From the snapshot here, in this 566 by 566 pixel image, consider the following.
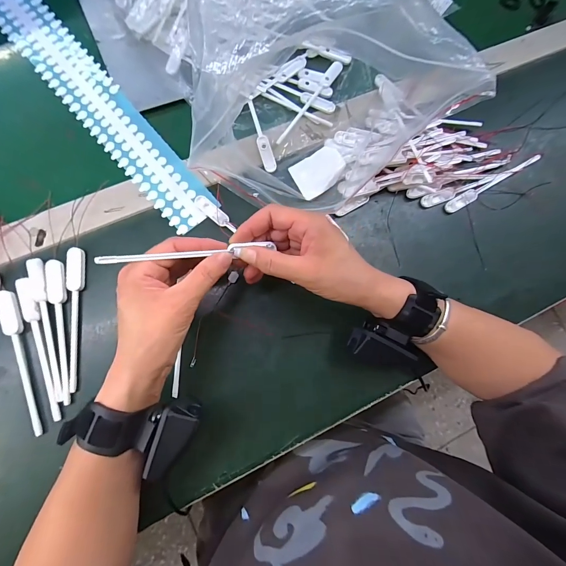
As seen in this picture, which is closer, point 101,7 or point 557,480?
point 557,480

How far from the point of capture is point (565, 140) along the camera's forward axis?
16.05 inches

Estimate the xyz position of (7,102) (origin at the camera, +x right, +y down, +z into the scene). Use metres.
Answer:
(-0.312, -0.204, 0.342)

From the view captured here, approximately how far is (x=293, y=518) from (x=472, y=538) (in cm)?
14.3

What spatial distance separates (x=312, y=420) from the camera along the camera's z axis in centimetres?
32.2

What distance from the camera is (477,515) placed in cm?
22.7

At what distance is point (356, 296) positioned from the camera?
26.4cm

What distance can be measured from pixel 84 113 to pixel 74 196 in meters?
0.102

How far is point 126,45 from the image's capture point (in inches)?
14.18

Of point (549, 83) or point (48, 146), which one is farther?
point (549, 83)

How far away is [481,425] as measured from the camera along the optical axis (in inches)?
12.71

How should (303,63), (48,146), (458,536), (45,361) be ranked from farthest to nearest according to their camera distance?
1. (303,63)
2. (48,146)
3. (45,361)
4. (458,536)

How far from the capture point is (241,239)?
271mm

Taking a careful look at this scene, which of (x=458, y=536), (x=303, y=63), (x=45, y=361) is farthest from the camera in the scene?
(x=303, y=63)

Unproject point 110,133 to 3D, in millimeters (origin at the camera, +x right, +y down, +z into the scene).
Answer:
(-199, -172, 349)

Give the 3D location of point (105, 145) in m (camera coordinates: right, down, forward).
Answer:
(-0.204, -0.159, 0.349)

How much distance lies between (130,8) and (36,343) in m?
0.390

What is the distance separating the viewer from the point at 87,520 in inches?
9.14

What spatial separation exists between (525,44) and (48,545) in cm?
76.4

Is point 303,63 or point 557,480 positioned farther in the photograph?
point 303,63

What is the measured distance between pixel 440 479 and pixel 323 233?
0.238 metres

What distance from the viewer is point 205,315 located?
1.079 ft

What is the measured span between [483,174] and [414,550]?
1.291ft
